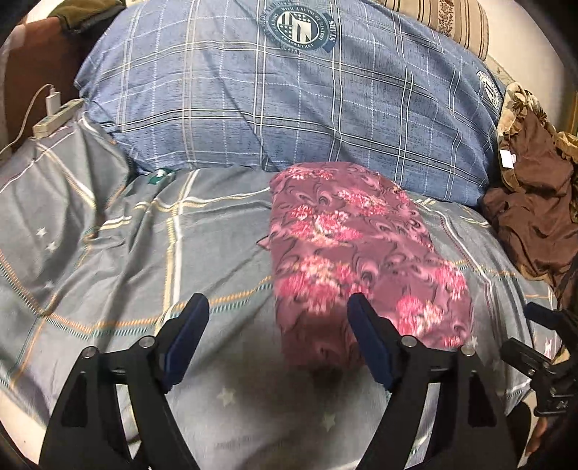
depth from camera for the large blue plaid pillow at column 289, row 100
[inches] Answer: ~14.3 inches
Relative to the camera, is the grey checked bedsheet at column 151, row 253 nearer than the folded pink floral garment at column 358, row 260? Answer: no
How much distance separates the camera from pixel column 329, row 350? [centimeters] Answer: ~14.4 centimeters
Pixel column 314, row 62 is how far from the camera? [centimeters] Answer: ~33.0 centimeters
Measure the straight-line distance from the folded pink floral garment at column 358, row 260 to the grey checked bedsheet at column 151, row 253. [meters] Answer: ~0.234 meters
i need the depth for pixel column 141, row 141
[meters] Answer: ~0.365 meters
